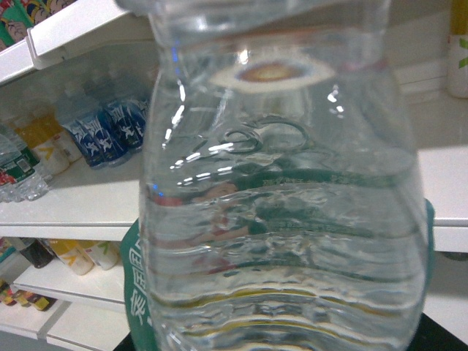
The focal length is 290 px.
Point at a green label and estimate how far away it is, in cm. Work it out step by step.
Pixel: (18, 168)
Edges: (12, 161), (23, 179)
Size in the image = sqrt((23 - 12)**2 + (179 - 161)**2) = 21 px
True size ~ 5.0 cm
Depth = focal length * true size / size in the image = 290 * 5.0 / 21 = 69.0 cm
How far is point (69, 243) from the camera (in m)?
0.877
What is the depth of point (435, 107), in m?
0.479
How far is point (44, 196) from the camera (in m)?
0.773
